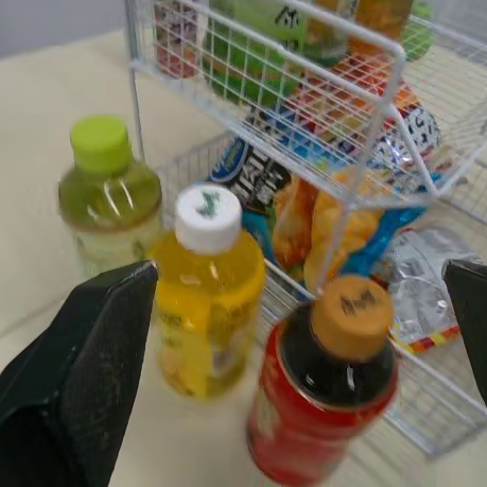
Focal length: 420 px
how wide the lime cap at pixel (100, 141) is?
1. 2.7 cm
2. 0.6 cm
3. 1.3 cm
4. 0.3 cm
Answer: 1
